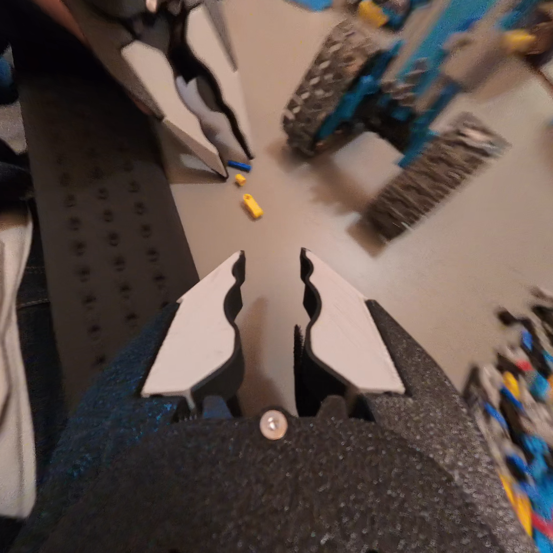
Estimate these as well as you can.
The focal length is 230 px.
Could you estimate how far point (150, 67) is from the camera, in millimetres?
159

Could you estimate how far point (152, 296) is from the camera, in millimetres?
168

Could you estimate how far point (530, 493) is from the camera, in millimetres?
163

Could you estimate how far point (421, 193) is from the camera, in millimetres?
177

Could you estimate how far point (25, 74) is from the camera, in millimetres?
213

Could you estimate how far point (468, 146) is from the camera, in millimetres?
158

